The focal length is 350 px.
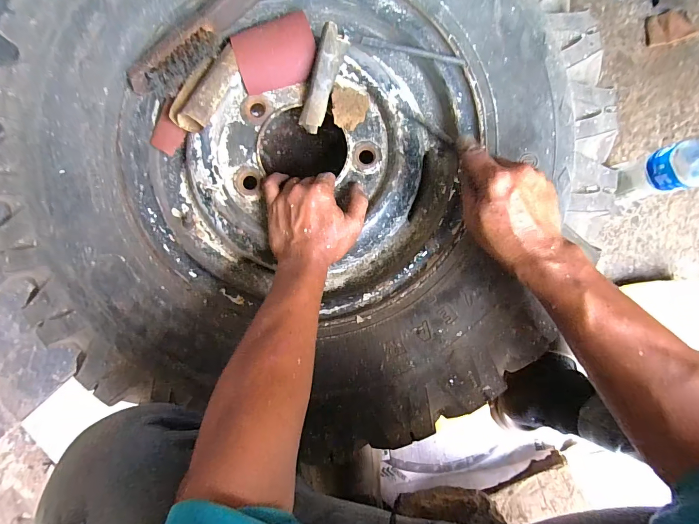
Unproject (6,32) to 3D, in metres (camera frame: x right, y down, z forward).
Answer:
(-0.386, -0.258, 0.391)

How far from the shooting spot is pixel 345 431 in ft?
1.330

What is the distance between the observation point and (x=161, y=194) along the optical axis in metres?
0.453

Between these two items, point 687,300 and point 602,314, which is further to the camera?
point 687,300

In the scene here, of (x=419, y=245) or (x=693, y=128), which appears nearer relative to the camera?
(x=419, y=245)

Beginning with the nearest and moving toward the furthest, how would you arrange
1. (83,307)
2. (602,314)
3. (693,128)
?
(602,314), (83,307), (693,128)

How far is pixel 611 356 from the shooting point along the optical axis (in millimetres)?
285

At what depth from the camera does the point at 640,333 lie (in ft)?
0.915

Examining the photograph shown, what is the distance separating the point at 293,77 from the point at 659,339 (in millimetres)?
469

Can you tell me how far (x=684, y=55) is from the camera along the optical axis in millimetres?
602

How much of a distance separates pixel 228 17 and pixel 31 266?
0.371 meters

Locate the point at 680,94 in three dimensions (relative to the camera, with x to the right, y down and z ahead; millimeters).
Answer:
(579, -292, 607)

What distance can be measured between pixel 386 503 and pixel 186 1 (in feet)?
2.541

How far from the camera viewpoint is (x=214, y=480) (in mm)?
209

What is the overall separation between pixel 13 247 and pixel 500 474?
2.472ft

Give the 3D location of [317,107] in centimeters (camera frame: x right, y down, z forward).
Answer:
(-4.0, -19.1, 43.0)

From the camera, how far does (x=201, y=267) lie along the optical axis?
0.433 m

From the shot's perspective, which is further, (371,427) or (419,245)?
(419,245)

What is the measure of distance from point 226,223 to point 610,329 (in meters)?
0.412

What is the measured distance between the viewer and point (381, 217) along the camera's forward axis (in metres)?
0.442

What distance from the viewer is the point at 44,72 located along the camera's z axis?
385 mm

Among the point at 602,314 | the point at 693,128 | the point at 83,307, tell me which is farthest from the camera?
the point at 693,128

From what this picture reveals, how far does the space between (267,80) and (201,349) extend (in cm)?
34.5
